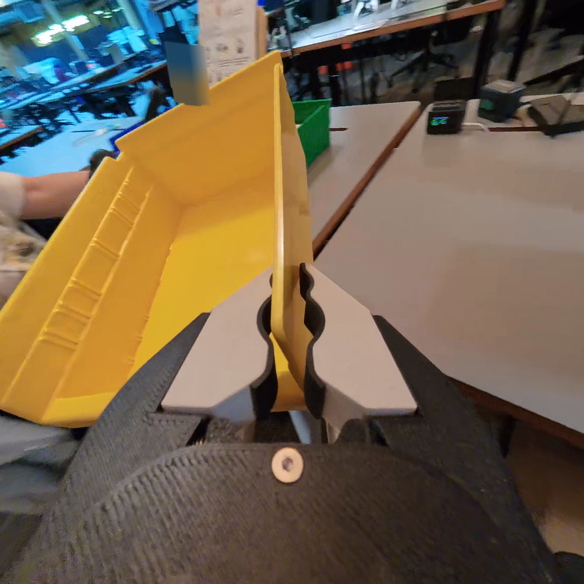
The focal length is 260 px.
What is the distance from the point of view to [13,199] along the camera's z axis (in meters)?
0.658

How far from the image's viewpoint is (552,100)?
0.541m

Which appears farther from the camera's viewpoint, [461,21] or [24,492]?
[461,21]

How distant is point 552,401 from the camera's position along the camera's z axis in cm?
26.0

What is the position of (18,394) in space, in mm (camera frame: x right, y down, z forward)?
(-183, 69, 178)

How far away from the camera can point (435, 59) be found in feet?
8.587

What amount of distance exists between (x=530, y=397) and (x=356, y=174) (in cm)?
50.6

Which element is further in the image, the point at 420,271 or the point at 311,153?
the point at 311,153

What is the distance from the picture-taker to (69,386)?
202mm

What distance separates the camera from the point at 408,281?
0.387m

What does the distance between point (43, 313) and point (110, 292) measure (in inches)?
2.05

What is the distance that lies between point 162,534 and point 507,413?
0.356 meters

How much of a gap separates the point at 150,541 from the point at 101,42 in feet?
23.767

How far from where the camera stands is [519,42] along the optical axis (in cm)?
145.2

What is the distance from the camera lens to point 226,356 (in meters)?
0.078

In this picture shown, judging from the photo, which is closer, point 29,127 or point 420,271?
point 420,271

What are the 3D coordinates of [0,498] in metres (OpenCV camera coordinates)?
(-0.598, 0.423, 0.548)
